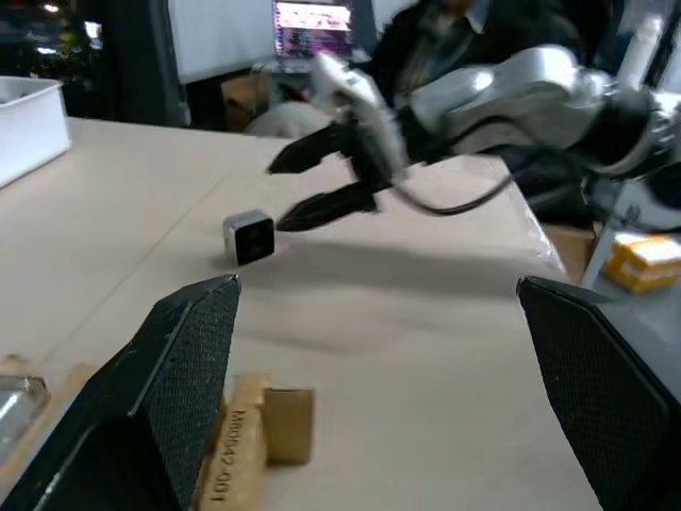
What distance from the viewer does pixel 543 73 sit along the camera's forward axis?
0.303 meters

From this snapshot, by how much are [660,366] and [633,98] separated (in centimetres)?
34.1

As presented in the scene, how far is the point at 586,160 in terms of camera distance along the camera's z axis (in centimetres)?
34.4

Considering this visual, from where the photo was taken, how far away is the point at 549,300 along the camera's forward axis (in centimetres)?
8.8

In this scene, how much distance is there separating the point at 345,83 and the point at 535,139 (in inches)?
6.33

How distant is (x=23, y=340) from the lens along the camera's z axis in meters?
0.282

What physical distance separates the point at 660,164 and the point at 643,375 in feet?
1.162

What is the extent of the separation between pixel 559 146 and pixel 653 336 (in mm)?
315

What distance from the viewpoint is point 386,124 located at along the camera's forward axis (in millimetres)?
314

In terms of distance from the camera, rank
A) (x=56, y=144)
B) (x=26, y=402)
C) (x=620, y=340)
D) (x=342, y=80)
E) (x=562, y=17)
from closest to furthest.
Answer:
(x=620, y=340) → (x=26, y=402) → (x=342, y=80) → (x=56, y=144) → (x=562, y=17)

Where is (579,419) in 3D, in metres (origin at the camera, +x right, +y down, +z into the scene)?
(0.044, 0.030, 0.077)

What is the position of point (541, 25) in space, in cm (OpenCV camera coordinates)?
(42.0, -48.6, 86.7)

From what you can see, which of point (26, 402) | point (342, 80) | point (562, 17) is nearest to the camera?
point (26, 402)

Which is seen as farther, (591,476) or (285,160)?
(285,160)

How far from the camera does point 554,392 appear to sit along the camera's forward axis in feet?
0.283

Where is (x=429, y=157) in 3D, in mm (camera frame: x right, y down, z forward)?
(73, -82, 342)

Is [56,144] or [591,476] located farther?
[56,144]

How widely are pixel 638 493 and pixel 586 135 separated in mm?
332

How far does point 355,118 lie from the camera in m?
0.318

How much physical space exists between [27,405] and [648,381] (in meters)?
0.233

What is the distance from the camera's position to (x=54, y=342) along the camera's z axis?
0.922 feet

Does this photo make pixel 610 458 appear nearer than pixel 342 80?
Yes

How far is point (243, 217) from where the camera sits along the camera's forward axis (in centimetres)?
36.6
